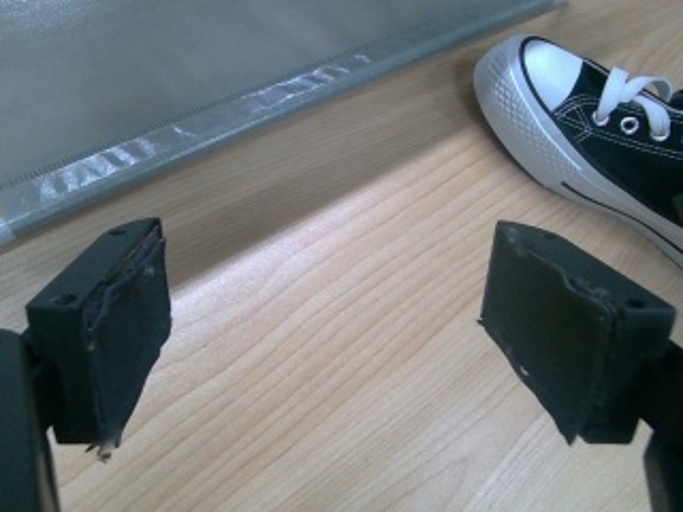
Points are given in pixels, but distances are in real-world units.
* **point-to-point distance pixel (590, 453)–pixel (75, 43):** 35 cm
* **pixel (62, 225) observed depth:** 20 cm
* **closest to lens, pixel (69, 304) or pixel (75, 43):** pixel (69, 304)
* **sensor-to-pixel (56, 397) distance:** 7 cm
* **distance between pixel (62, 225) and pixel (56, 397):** 16 cm
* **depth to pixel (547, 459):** 24 cm
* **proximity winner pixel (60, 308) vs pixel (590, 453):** pixel (60, 308)
